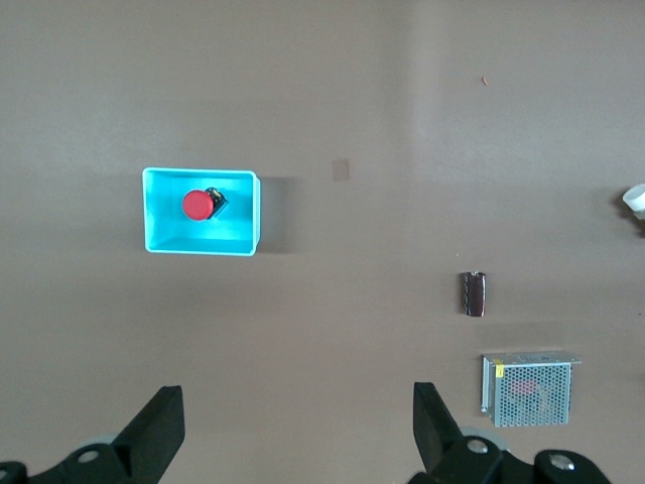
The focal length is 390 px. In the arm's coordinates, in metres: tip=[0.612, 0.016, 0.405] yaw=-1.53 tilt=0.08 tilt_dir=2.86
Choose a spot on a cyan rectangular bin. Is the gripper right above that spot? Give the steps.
Cyan rectangular bin: at (232, 234)
Where the gripper would land: (326, 241)
Gap right in the picture ≈ -0.138 m
Gap up in the picture ≈ 0.013 m
Picture right, in the arm's axes = (cos(yaw), sin(yaw)) = (cos(-1.53), sin(-1.53)) = (0.041, -0.999)
Picture up, in the arm's axes = (-sin(yaw), cos(yaw)) = (0.999, 0.041)
Move = gap right × picture right + gap up × picture up = -0.138 × (0.041, -0.999) + 0.013 × (0.999, 0.041) = (0.007, 0.138) m
Target = tip + move = (0.612, 0.016) + (0.007, 0.138) = (0.619, 0.154) m
Distance to move = √(0.007² + 0.138²) = 0.138 m
Lined up (within 0.02 m)? 0.138 ≥ 0.02, so no
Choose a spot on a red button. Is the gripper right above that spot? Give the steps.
Red button: at (198, 204)
Where the gripper would land: (326, 241)
Gap right in the picture ≈ -0.156 m
Gap up in the picture ≈ 0.062 m
Picture right, in the arm's axes = (cos(yaw), sin(yaw)) = (cos(-1.53), sin(-1.53)) = (0.041, -0.999)
Picture up, in the arm's axes = (-sin(yaw), cos(yaw)) = (0.999, 0.041)
Move = gap right × picture right + gap up × picture up = -0.156 × (0.041, -0.999) + 0.062 × (0.999, 0.041) = (0.056, 0.158) m
Target = tip + move = (0.612, 0.016) + (0.056, 0.158) = (0.668, 0.174) m
Distance to move = √(0.056² + 0.158²) = 0.168 m
Lined up (within 0.02 m)? 0.168 ≥ 0.02, so no
